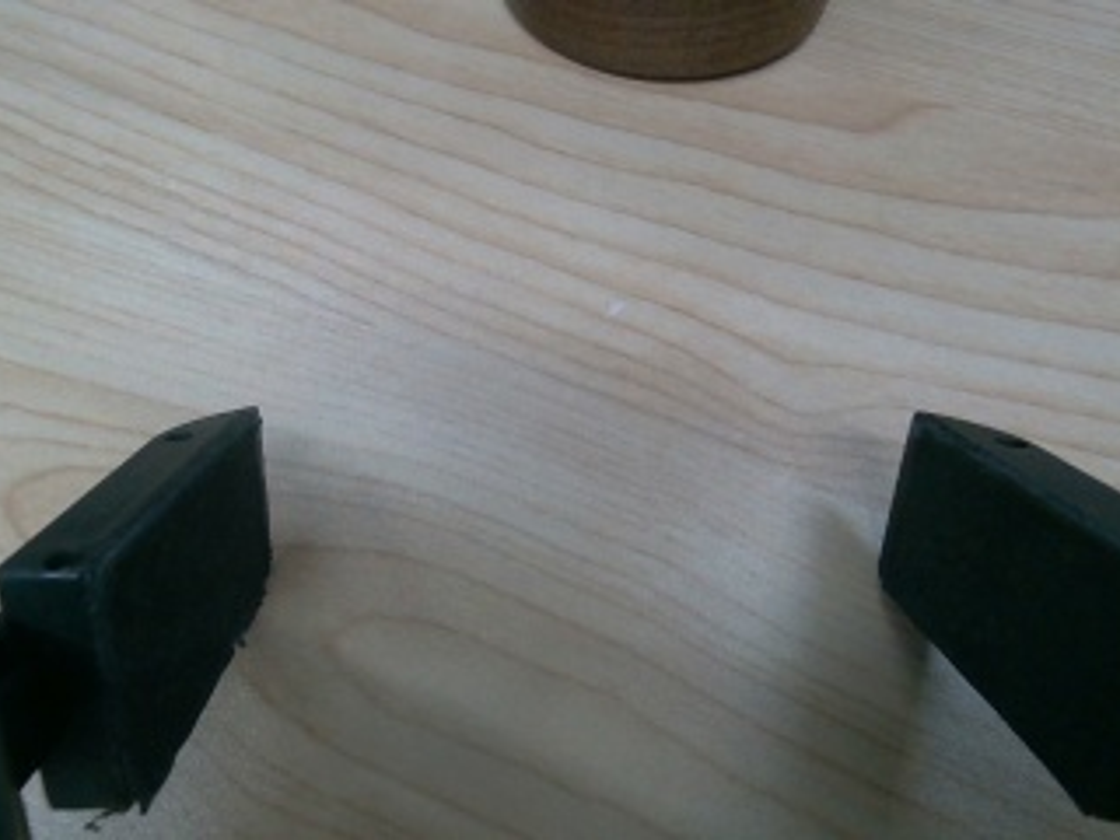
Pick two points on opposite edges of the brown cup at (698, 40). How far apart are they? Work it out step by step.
True size: about 4.9 cm
Edge pixels: (540, 40), (803, 40)
Apparent size = 803 - 540 = 263 px
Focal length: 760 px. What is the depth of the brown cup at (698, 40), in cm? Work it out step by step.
Depth = focal length * true size / apparent size = 760 * 4.9 / 263 = 14.2 cm
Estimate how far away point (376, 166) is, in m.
0.133
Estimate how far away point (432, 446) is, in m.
0.108
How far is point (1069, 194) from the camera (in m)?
0.129
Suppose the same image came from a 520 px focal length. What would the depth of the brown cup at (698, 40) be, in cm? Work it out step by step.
Depth = focal length * true size / apparent size = 520 * 4.9 / 263 = 9.7 cm
